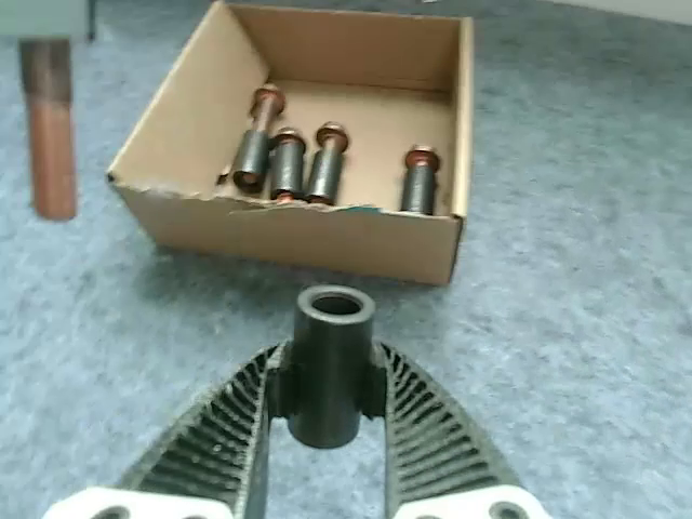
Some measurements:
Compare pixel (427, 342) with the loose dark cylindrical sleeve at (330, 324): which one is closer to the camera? loose dark cylindrical sleeve at (330, 324)
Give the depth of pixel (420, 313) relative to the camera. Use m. 0.223
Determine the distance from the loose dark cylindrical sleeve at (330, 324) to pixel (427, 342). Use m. 0.121
